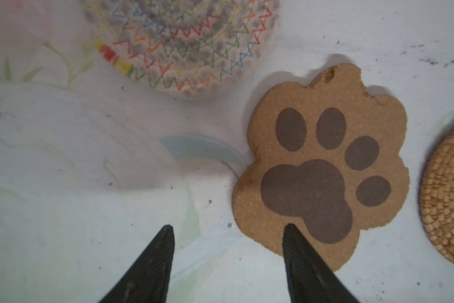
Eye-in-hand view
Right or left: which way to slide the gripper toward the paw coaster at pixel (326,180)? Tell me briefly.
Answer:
Right!
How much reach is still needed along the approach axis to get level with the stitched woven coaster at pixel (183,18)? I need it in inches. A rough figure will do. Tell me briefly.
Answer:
It's 2 inches.
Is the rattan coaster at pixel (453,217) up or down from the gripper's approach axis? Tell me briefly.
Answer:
Shift down.
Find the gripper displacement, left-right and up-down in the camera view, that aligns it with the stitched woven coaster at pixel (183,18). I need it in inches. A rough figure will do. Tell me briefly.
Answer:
That's 1 inch to the left and 3 inches up.
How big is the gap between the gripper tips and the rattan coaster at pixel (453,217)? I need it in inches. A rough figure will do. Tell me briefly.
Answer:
The rattan coaster at pixel (453,217) is 7 inches away.
